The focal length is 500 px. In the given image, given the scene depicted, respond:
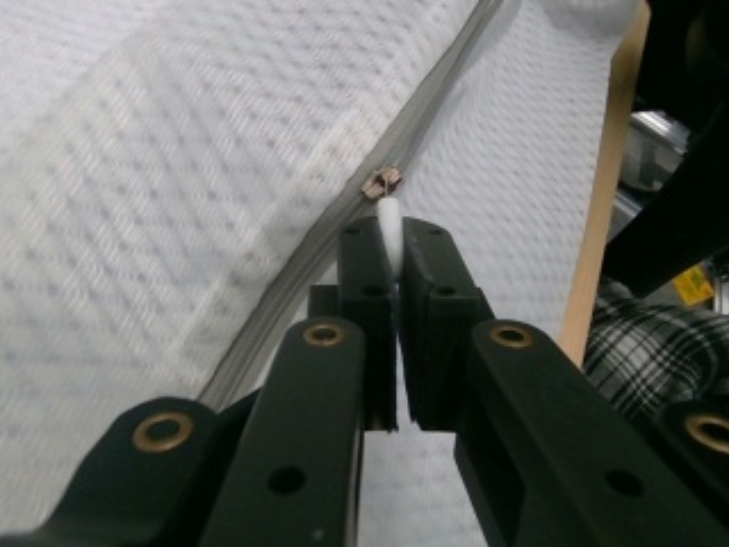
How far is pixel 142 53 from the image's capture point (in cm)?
16.9

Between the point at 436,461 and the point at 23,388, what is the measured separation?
110mm

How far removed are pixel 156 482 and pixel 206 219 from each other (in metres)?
0.112

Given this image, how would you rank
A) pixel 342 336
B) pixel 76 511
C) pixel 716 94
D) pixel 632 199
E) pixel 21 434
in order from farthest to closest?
pixel 632 199 → pixel 716 94 → pixel 21 434 → pixel 342 336 → pixel 76 511

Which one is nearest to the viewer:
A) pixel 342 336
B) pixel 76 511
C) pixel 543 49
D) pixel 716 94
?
pixel 76 511

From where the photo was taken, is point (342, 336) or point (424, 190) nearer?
point (342, 336)

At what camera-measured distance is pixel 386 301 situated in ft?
0.277

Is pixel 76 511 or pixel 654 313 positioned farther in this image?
pixel 654 313

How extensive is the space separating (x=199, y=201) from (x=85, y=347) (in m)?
0.055

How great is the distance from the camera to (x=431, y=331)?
3.25 inches

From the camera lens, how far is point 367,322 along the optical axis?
0.277 feet

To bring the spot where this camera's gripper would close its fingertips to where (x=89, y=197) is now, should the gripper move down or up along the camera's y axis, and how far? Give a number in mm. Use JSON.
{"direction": "up", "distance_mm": 24}

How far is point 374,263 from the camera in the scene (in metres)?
0.095

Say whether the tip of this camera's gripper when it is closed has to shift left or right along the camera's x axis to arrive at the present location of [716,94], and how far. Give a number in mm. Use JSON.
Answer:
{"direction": "right", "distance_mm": 204}

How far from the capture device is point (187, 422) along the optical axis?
6.1 centimetres

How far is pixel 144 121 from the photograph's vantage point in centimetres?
15.9

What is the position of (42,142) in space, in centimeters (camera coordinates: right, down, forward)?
(-9.5, -3.9, 14.3)

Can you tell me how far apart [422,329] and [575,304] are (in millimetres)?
155

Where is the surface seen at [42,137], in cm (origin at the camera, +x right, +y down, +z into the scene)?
(-9.5, -4.0, 14.3)

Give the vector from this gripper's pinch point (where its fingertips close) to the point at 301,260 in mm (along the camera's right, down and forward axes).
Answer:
(-27, -6, 39)

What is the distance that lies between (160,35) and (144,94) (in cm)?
2.8

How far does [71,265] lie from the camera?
0.432 feet

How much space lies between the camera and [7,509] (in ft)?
0.344

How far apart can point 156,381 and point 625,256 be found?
1.443 feet

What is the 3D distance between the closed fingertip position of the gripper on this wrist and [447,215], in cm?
7.8

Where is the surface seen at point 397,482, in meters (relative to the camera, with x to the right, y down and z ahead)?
(0.009, 0.059, 0.139)

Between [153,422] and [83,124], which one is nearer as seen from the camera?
[153,422]
